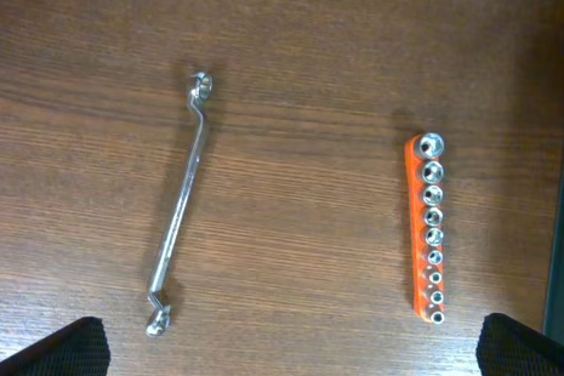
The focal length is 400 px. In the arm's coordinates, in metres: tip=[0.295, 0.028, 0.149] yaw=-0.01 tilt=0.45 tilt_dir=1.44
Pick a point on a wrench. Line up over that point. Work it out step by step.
Wrench: at (199, 92)
Spot straight below the gripper: (278, 246)
Error right in the image ≈ -0.050 m
Error up in the image ≈ 0.096 m
Image right, in the arm's axes = (cos(yaw), sin(yaw)) = (cos(-0.01), sin(-0.01)) = (1.000, -0.010)
Image up, in the arm's axes = (-sin(yaw), cos(yaw)) = (0.010, 1.000)
Move = error right × image right + error up × image up = -0.050 × (1.000, -0.010) + 0.096 × (0.010, 1.000) = (-0.049, 0.097) m
Target = tip + move = (0.295, 0.028) + (-0.049, 0.097) = (0.246, 0.125) m
Length of the move = √((-0.049)² + 0.097²) = 0.109 m
Already lined up (within 0.02 m)? 0.109 ≥ 0.02, so no
